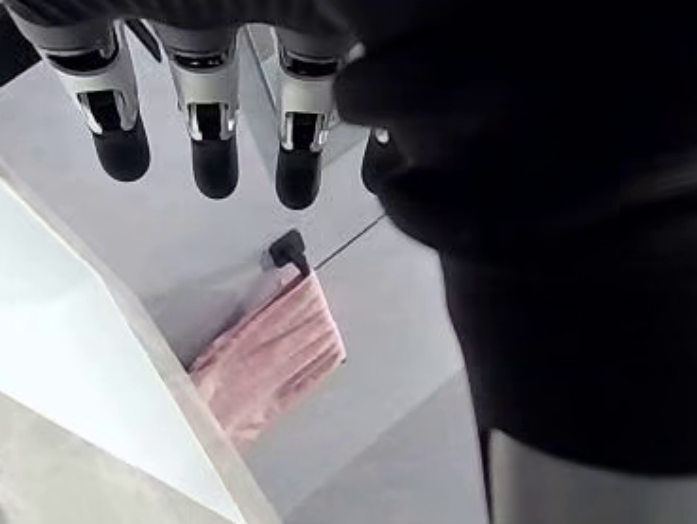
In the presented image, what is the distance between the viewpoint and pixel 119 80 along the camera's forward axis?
0.13 meters

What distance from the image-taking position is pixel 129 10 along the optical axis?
84 mm

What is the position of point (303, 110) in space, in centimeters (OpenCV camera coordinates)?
(-1.3, -4.2, 15.8)

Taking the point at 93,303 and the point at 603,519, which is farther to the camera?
the point at 93,303

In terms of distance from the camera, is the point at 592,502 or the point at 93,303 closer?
the point at 592,502

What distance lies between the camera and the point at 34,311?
0.49m

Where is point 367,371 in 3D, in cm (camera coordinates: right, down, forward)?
(3.7, 24.3, 127.9)

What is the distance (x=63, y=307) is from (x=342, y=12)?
1.721 ft

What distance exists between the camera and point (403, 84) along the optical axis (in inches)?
2.28

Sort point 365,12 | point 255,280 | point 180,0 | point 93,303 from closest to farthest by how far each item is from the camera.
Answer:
point 365,12
point 180,0
point 93,303
point 255,280

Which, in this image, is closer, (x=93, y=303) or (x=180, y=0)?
(x=180, y=0)

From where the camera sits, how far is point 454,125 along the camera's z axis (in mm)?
58

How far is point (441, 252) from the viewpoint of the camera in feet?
0.23

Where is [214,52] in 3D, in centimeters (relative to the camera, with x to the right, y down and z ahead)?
(-3.5, -5.4, 14.2)

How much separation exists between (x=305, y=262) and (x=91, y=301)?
0.42 metres

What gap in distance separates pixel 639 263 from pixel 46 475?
177mm

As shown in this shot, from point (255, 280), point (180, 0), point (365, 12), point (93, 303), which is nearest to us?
point (365, 12)

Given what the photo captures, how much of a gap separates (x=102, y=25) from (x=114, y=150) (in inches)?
2.49

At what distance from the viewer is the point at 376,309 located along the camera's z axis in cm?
118.6

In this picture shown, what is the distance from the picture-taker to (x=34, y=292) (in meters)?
0.49

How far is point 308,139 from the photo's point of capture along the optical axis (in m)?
0.17

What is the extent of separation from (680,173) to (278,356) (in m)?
0.98
